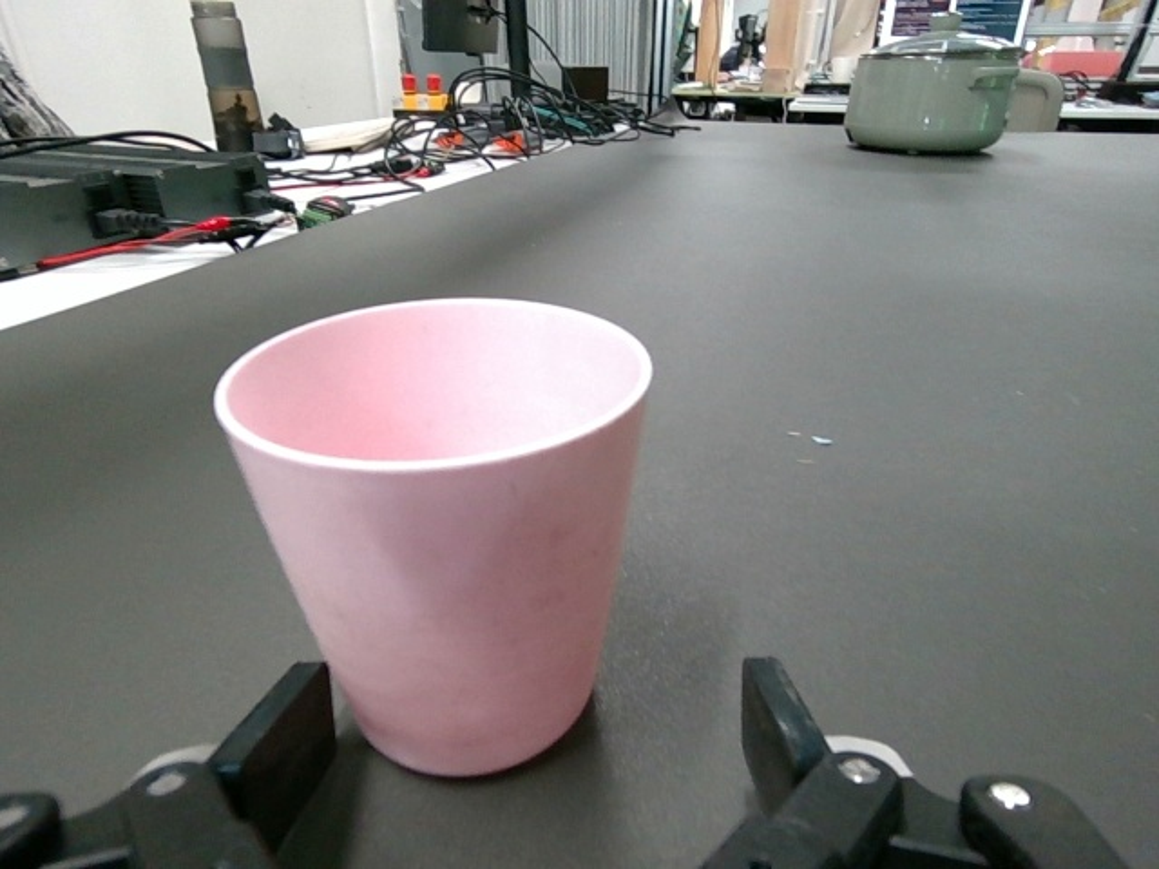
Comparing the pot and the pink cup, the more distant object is the pot.
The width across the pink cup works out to 2.5 inches.
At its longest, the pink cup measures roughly 3.9 inches.
